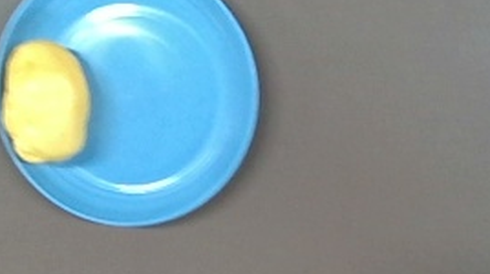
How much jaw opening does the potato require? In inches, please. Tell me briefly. I'd estimate 2.5 in.
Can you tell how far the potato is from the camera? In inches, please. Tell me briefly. Looks like 20.1 in.
